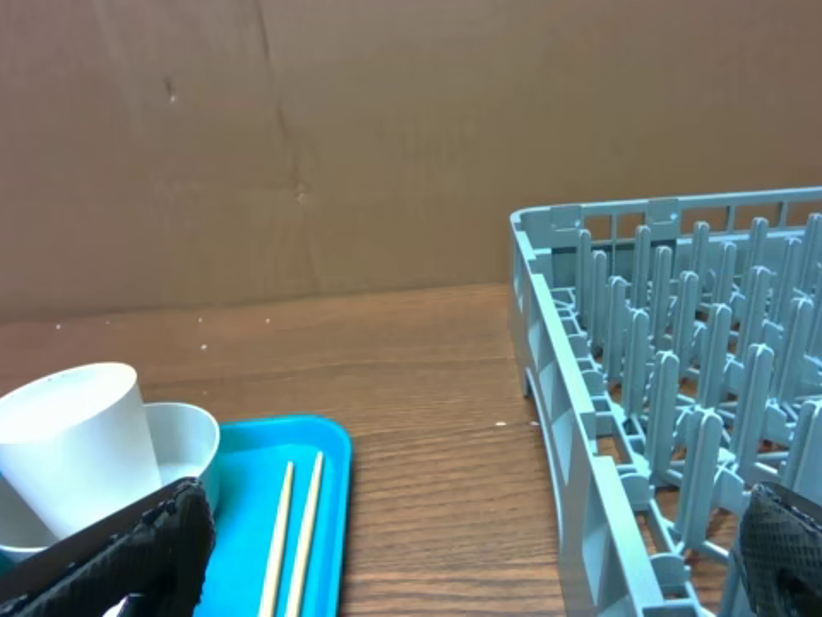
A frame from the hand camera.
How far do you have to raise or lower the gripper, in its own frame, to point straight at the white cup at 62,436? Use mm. down: 105 mm
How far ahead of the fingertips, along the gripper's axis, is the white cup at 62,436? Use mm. 154 mm
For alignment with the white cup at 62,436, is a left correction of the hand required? yes
